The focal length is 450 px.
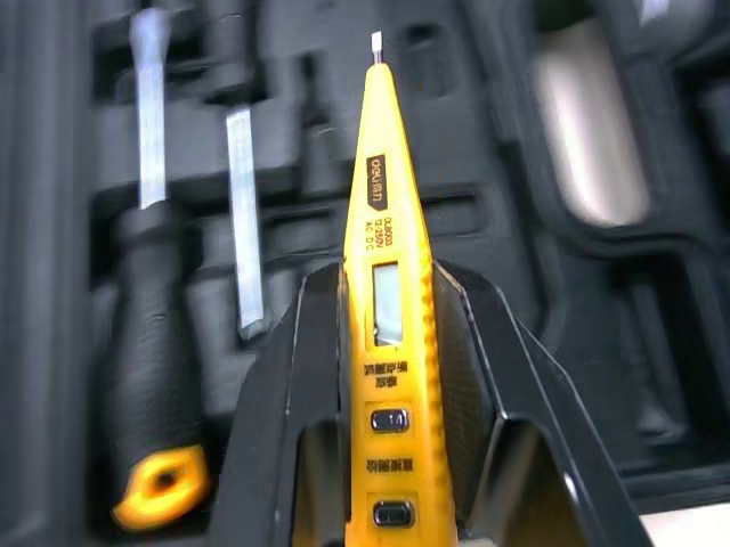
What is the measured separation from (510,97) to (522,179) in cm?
3.1

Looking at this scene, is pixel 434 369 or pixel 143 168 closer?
pixel 434 369

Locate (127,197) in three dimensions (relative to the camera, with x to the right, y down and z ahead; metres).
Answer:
(-0.080, -0.025, 0.150)

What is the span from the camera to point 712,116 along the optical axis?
0.453 feet

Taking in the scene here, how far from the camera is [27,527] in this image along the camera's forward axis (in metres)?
0.123

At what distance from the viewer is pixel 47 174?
0.152 metres

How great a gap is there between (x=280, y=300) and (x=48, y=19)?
14.3cm

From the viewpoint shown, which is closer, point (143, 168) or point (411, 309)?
point (411, 309)

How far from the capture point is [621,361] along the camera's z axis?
131 mm

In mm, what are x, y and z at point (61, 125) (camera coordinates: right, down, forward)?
(-108, -52, 158)

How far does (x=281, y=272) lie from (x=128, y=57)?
0.100m

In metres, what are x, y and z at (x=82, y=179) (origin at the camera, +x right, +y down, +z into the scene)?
(-0.096, -0.032, 0.151)

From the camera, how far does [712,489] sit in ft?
0.387

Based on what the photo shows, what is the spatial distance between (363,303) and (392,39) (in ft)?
0.381

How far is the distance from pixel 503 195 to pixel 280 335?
0.100 meters

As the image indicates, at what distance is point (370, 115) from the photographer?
11.4 cm

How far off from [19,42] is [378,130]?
0.153 meters

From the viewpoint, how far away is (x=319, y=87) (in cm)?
15.8

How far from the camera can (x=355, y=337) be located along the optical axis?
8.6 centimetres

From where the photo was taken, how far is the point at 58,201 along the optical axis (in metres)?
0.149

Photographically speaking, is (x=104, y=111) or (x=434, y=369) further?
(x=104, y=111)
